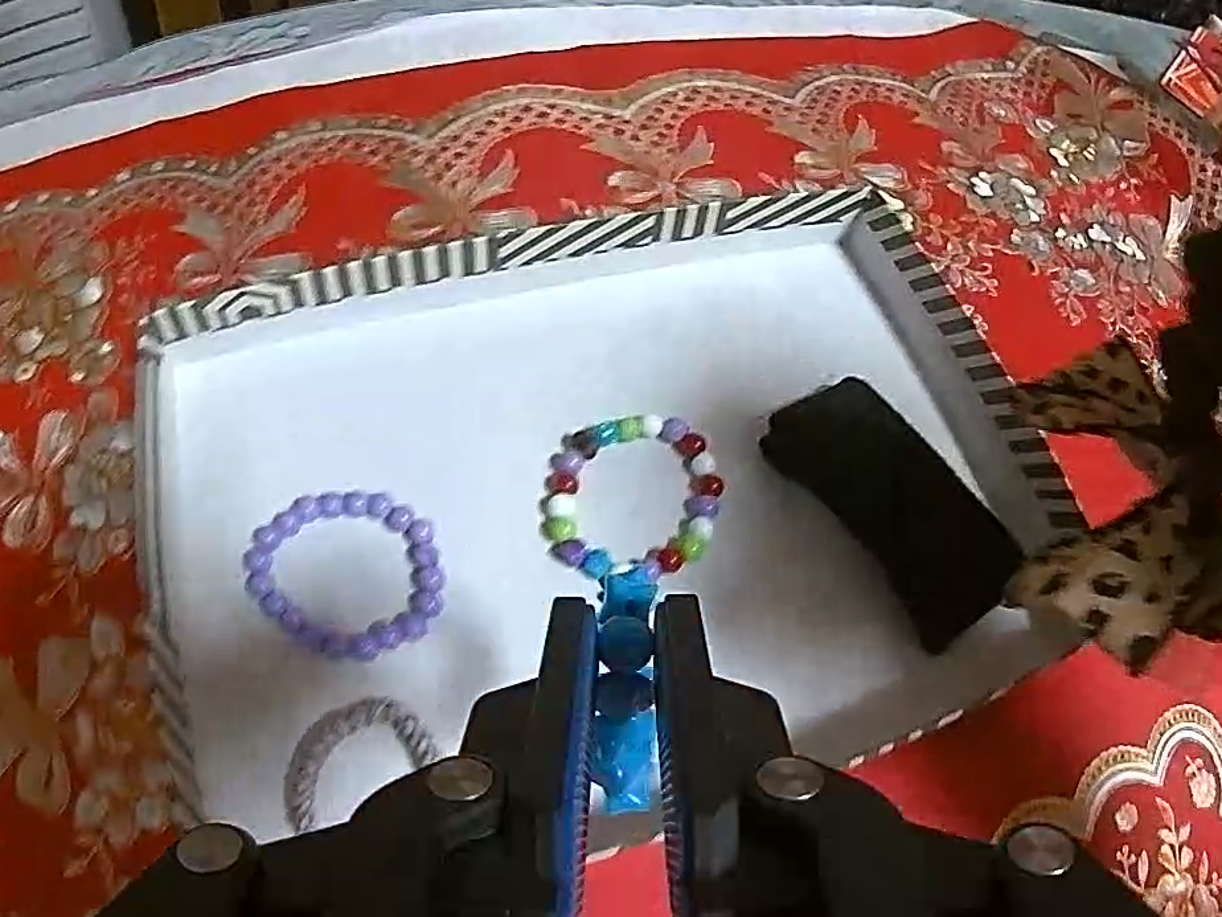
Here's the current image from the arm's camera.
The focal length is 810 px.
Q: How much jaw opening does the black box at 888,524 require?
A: Approx. 4.6 cm.
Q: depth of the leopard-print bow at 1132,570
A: Approx. 18.1 cm.
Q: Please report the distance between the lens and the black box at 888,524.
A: Approx. 28.6 cm.
